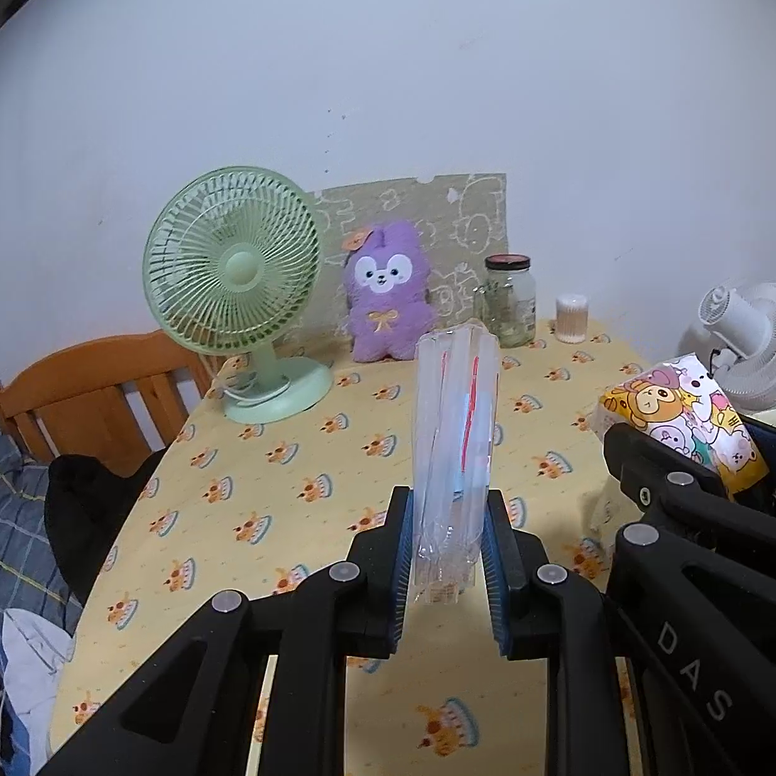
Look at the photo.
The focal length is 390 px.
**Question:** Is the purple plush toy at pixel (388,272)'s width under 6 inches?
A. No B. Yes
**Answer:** B

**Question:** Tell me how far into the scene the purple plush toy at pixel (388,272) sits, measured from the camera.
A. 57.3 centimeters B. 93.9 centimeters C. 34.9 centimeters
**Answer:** A

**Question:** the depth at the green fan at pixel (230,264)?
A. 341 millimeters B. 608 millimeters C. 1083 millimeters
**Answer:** A

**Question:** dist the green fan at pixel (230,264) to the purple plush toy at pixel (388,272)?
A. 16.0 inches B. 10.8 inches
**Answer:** B

